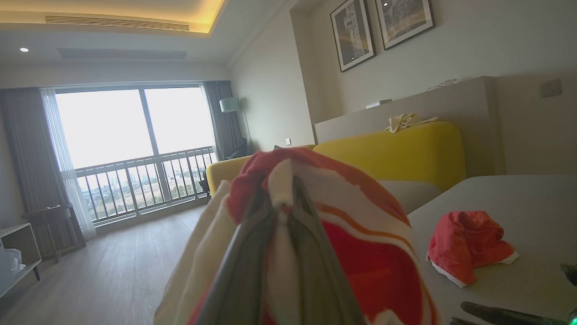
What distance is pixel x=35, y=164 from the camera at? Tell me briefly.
It's 7.6 feet away.
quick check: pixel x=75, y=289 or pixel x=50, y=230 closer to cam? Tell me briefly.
The nearer one is pixel x=75, y=289.
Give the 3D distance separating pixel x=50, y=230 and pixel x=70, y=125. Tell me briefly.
Just about 4.5 feet.
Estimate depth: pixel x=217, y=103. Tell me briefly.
Close to 11.6 feet.
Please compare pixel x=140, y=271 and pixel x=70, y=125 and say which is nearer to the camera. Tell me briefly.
Should be pixel x=140, y=271.
